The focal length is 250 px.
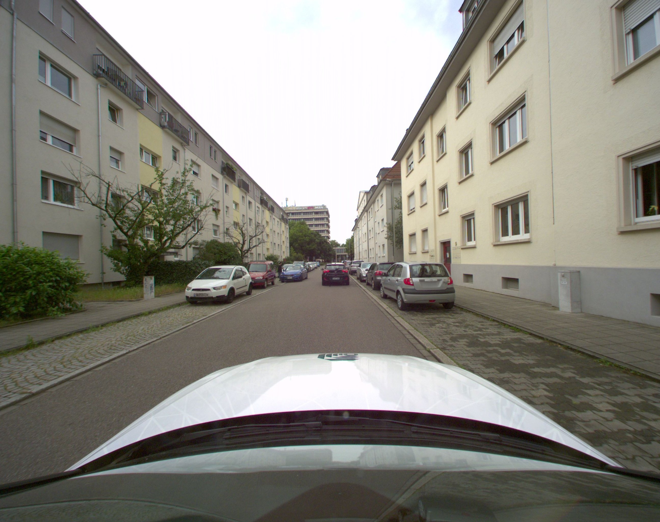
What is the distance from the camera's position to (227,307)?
29.8ft

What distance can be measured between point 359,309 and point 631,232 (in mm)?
6174

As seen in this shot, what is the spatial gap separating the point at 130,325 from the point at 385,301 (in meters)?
7.79

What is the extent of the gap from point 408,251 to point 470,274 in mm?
9267

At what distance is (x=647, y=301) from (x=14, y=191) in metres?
20.3

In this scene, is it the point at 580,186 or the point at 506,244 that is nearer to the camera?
the point at 580,186

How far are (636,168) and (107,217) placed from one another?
21513 millimetres

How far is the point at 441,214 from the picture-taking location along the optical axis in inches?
554

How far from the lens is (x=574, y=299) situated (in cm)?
590

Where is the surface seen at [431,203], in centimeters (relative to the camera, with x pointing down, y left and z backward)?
(-341, -595, -1522)

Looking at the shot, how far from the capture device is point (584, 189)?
18.9ft

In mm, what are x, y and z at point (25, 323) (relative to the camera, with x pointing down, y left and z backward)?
(1648, 8082, -6465)

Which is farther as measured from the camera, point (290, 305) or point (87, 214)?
point (87, 214)

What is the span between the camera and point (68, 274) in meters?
7.48

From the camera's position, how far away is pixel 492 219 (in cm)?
945

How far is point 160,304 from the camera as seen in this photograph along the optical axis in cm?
951

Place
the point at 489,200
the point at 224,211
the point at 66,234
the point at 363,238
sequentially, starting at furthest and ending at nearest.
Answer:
the point at 363,238 > the point at 224,211 > the point at 66,234 > the point at 489,200

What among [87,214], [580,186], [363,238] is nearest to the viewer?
[580,186]

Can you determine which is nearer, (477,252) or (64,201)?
(477,252)

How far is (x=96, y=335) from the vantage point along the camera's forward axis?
581 cm

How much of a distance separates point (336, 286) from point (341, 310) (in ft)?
24.1

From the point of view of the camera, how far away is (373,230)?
36.9m

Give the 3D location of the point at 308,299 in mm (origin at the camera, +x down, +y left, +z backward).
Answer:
(1594, 1074, -10122)
